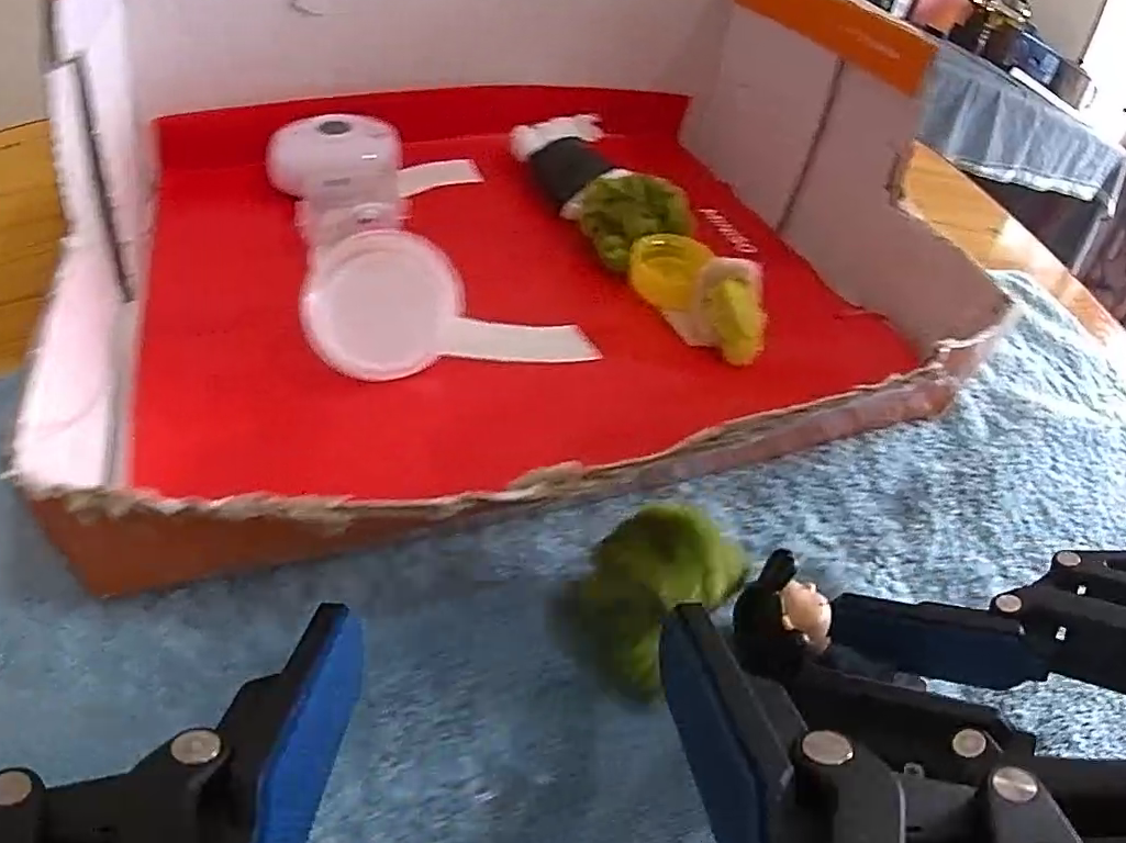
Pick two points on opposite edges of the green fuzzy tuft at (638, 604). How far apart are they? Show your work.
Real span: about 3.9 cm
Edge pixels: (598, 657), (708, 516)
Span in the image = sqrt((708 - 598)^2 + (657 - 516)^2) = 179 px
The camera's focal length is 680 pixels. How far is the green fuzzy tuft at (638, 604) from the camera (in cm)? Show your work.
Depth = focal length * real span / span in the image = 680 * 3.9 / 179 = 14.8 cm
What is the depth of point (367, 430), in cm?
17.0
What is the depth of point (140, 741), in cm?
11.6
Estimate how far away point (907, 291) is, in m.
0.220
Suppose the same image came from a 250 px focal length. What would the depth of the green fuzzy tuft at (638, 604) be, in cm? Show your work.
Depth = focal length * real span / span in the image = 250 * 3.9 / 179 = 5.4 cm
